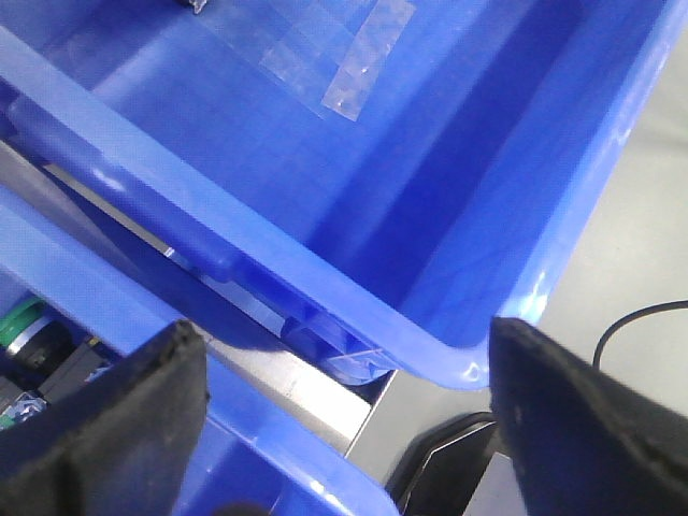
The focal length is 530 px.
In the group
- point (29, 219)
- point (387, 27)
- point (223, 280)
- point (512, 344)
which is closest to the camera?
point (512, 344)

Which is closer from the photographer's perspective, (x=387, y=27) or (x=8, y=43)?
(x=8, y=43)

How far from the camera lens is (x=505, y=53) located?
45.5 cm

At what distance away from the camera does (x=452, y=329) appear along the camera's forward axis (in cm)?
24.8

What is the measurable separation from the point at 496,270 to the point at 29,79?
0.677ft

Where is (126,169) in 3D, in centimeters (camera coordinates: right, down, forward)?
(-7.8, -2.3, 18.9)

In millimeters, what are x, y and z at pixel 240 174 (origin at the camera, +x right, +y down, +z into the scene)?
(-73, -42, 369)

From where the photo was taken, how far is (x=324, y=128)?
39.7 cm

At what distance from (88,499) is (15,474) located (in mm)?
15

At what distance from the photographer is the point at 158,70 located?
37.3 cm

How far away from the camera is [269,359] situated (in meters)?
0.329

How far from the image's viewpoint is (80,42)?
1.188 feet

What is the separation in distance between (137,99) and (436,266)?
0.770 ft

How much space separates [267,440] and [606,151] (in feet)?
0.638

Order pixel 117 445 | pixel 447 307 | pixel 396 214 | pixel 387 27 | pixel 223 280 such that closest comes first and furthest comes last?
pixel 117 445 → pixel 223 280 → pixel 447 307 → pixel 396 214 → pixel 387 27

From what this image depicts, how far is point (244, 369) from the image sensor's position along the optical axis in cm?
32.5

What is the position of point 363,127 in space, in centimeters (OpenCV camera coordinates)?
(1.5, -8.2, 40.6)

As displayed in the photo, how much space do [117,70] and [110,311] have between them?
0.814 ft

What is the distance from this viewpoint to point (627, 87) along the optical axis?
259 millimetres

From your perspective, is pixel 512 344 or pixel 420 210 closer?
pixel 512 344

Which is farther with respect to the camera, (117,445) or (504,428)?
(504,428)

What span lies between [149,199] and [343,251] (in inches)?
7.33

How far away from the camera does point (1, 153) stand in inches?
12.68
